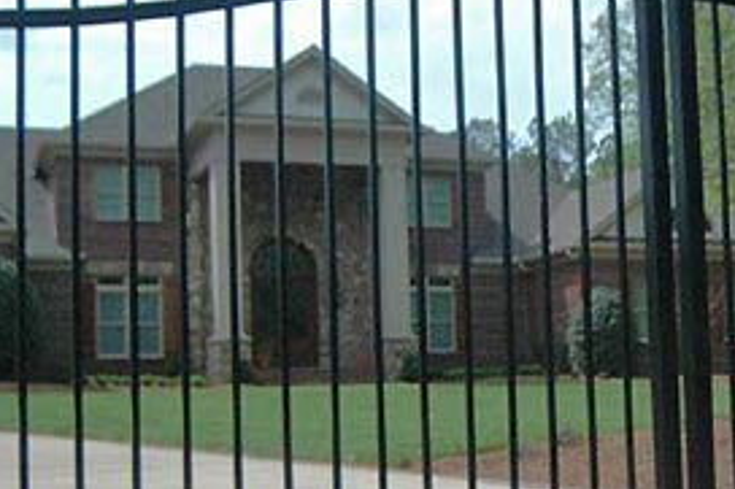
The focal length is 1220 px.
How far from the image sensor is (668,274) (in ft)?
13.7

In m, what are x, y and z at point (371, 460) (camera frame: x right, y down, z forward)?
(0.04, 1.96, 11.02)

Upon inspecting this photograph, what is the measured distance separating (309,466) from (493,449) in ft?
5.52

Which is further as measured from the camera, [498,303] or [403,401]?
[498,303]

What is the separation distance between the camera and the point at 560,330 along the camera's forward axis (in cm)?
3057

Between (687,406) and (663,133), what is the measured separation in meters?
0.98

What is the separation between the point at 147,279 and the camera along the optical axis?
27.4 metres

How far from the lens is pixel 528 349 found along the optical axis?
34.0 meters

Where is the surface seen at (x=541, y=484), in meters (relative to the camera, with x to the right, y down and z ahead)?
(1.40, 1.94, 9.66)

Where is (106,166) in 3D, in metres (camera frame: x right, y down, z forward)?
(-5.60, -1.68, 27.57)

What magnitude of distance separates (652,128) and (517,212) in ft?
101

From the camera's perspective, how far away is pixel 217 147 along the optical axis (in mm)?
26842

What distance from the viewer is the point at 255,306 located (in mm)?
29977

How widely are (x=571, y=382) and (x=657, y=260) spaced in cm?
2074

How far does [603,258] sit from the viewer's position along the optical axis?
29.2m

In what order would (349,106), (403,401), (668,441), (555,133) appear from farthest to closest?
1. (555,133)
2. (349,106)
3. (403,401)
4. (668,441)

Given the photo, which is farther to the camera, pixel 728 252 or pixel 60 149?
pixel 60 149

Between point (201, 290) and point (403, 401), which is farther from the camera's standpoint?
point (201, 290)

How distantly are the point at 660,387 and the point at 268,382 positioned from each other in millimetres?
21687

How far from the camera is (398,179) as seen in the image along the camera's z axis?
28.0m

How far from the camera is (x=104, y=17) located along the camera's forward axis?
12.6ft

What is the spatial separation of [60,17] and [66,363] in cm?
2391

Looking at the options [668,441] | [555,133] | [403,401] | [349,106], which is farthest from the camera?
[555,133]
